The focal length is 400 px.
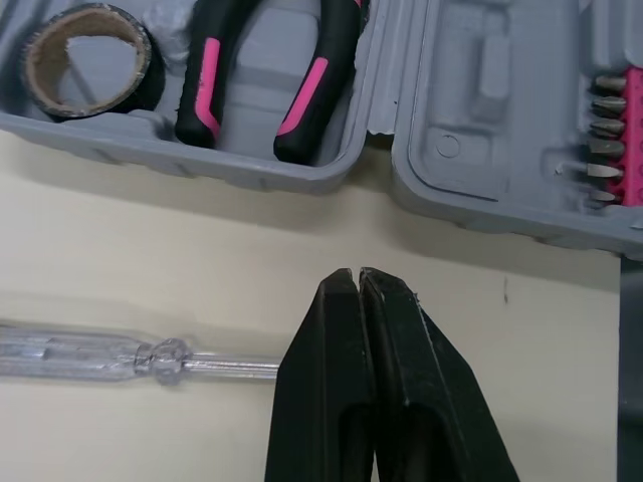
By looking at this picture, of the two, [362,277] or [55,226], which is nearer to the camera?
[362,277]

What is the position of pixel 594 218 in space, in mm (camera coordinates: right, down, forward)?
(75, -6, 108)

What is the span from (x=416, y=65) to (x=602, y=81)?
62mm

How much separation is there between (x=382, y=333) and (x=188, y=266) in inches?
2.91

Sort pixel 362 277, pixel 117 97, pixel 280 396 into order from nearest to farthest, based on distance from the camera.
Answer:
pixel 280 396, pixel 362 277, pixel 117 97

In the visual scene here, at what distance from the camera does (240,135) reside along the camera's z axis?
0.126 meters

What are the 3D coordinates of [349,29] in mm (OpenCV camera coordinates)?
(8, -67, 125)

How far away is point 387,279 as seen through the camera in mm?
86

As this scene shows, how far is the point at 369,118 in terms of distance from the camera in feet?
0.386

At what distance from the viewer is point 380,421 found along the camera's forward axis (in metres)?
0.061

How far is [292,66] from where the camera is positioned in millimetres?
128

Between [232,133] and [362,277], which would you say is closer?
[362,277]

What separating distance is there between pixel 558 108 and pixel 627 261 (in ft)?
0.178

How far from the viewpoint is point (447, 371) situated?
6.3cm

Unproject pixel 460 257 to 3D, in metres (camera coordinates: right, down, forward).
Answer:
(0.043, 0.005, 0.125)

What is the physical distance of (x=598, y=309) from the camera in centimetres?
12.2

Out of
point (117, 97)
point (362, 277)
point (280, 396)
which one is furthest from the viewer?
point (117, 97)

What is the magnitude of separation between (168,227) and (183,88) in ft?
0.140

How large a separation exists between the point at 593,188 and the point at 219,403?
13.1 cm

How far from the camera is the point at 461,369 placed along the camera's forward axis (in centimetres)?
6.5

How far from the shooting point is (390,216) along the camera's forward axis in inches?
5.01

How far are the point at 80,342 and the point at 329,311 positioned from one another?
8.4 centimetres

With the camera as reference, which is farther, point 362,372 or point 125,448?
point 125,448
